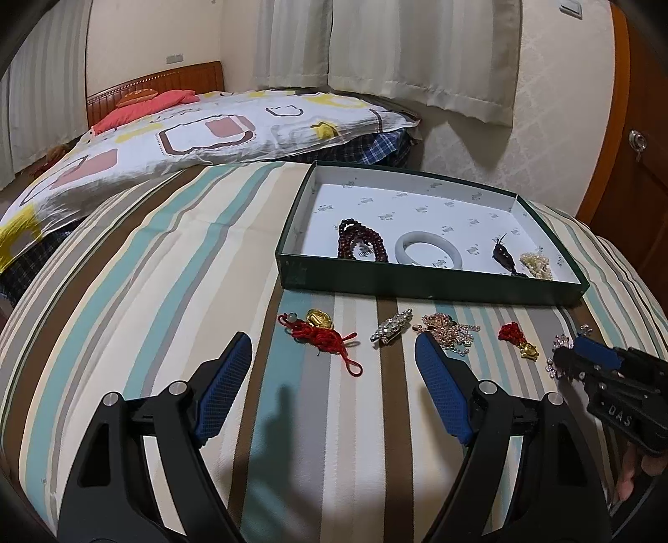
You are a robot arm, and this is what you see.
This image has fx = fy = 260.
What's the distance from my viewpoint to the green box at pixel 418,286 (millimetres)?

Estimated at 191 mm.

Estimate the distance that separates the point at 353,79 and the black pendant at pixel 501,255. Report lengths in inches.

Approximately 41.7 in.

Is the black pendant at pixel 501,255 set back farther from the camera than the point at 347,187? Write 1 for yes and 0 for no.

0

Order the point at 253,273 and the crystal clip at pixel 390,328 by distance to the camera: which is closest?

Should be the crystal clip at pixel 390,328.

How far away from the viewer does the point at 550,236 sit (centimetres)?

25.3 cm from the camera.

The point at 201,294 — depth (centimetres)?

18.9 cm.

